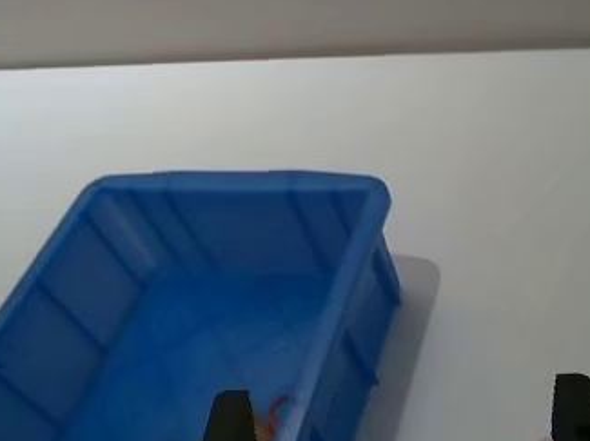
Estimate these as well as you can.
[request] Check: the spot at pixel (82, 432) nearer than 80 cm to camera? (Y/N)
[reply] Y
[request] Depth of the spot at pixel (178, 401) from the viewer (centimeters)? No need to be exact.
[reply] 38 cm
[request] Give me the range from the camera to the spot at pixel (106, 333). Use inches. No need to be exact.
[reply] 16 in
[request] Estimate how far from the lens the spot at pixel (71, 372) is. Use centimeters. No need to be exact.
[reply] 39 cm
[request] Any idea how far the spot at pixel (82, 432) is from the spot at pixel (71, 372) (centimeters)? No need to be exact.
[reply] 3 cm
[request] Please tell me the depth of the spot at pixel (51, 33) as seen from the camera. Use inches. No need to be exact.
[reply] 27 in
